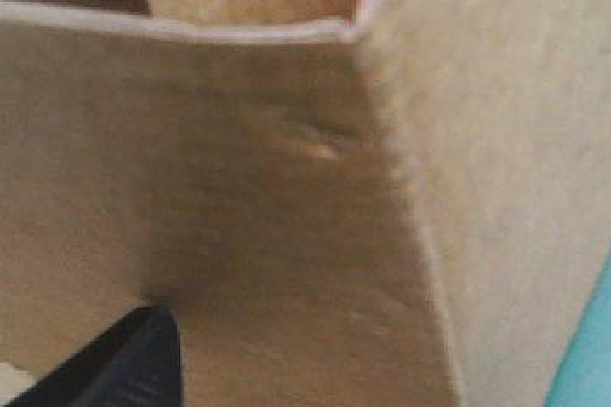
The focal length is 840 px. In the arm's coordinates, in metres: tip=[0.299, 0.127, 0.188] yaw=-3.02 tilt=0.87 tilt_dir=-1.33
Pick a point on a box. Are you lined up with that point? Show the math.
Box: at (262, 189)
Spot straight below the gripper: (405, 370)
Error right in the picture ≈ -0.009 m
Error up in the picture ≈ 0.007 m
Picture right, in the arm's axes = (cos(yaw), sin(yaw)) = (cos(-3.02), sin(-3.02)) = (-0.993, -0.121)
Picture up, in the arm's axes = (-sin(yaw), cos(yaw)) = (0.121, -0.993)
Move = error right · picture right + error up · picture up = -0.009 · (-0.993, -0.121) + 0.007 · (0.121, -0.993) = (0.010, -0.006) m
New position = tip + move = (0.299, 0.127) + (0.010, -0.006) = (0.309, 0.121) m
Length of the move = √(0.010² + (-0.006)²) = 0.012 m
Lined up (within 0.02 m)? 0.012 < 0.02, so yes
